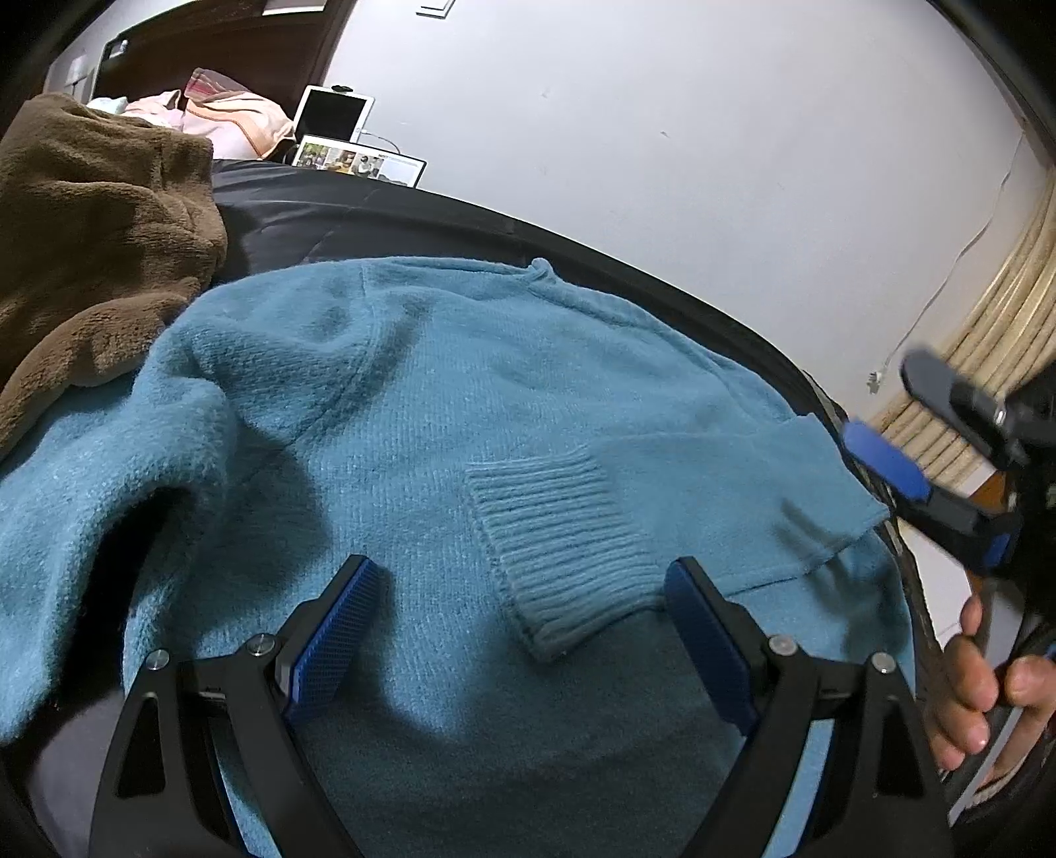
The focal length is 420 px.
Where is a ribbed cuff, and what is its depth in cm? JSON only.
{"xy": [560, 540], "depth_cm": 15.9}
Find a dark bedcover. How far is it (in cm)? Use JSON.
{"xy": [343, 204], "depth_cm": 29.1}
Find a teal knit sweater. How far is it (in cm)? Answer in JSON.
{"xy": [463, 397], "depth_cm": 18.4}
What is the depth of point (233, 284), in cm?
15.3
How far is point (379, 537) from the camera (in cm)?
13.0
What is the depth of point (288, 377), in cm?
13.4
